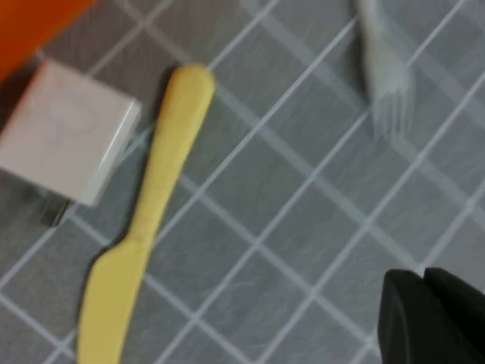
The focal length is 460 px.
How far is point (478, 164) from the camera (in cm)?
29.2
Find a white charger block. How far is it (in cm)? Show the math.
Location: (64, 139)
Edges: (41, 187), (92, 78)
Size in the image = sqrt((92 - 41)^2 + (187 - 78)^2) = 120 px
Actual size ≈ 5.0 cm
Distance from the camera = focal length * actual size / size in the image = 460 * 5.0 / 120 = 19.2 cm
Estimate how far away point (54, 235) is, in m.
0.227
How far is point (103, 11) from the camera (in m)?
0.249
